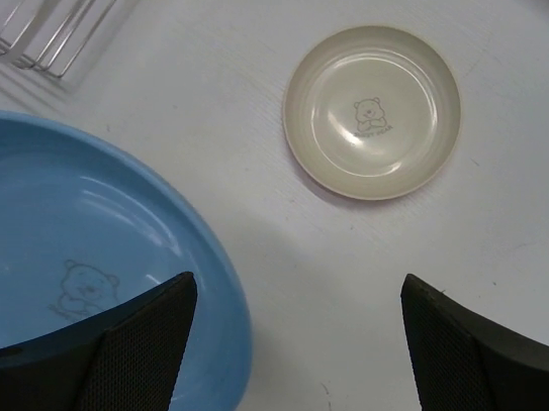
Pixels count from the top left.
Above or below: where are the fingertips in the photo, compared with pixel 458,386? above
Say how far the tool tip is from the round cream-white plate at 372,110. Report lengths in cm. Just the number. 36.9
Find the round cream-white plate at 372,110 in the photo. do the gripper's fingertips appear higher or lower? lower
